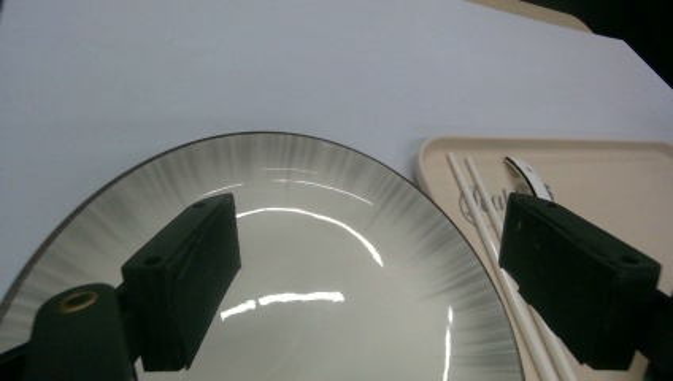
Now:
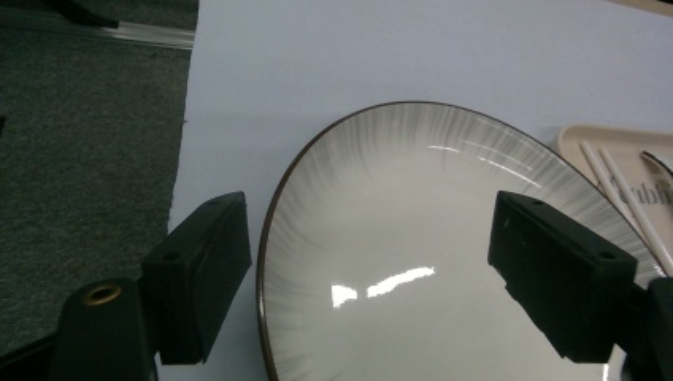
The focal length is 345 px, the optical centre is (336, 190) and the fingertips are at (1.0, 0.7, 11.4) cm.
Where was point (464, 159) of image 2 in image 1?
[310, 189]
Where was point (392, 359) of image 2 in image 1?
out of view
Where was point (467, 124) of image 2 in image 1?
[308, 152]
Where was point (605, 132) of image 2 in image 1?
[469, 141]
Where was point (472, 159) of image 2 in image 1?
[319, 188]
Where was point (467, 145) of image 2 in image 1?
[312, 174]
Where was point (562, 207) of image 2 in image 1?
[413, 229]
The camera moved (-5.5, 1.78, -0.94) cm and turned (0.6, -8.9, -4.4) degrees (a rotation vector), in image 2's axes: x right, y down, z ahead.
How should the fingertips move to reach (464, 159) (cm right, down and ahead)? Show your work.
In image 1: (310, 189)
Lens distortion: small
With the camera's turn undone = (310, 189) rotated by (-0.6, 8.9, 4.4) degrees = (364, 193)
Disparity in x = 364 - 464 = -100 px
Pixels from centre = 364 - 336 = 28 px
Depth = (focal length * move right - pixels from centre * move ahead) / disparity = (345 * (-5.5) - 28 * (-0.94)) / (-100) = (-1897.5 - (-26.32)) / (-100) = -1871.18 / (-100) = 18.7 cm
Right of the camera = (x - centre x) * depth / focal length = (464 - 336) * 18.7 / 345 = 6.9 cm
Down from the camera = (y - centre y) * depth / focal length = (159 - 190) * 18.7 / 345 = -1.7 cm
From the fingertips = (right, down, depth) - fingertips = (6.9, -1.7, 18.7) - (1.0, 0.7, 11.4) = (5.9, -2.4, 7.3) cm
Would the fingertips close on that exact spot? no
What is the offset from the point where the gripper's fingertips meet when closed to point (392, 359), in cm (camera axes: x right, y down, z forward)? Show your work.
In image 1: out of view, so can't triangulate
Estimated depth ≈ 13.9 cm
Right of the camera = (x - centre x) * depth / focal length = (392 - 336) * 13.9 / 345 = 2.3 cm
Down from the camera = (y - centre y) * depth / focal length = (359 - 190) * 13.9 / 345 = 6.8 cm
From the fingertips = (right, down, depth) - fingertips = (2.3, 6.8, 13.9) - (1.0, 0.7, 11.4) = (1.3, 6.1, 2.5) cm
Would the fingertips close on that exact spot? no
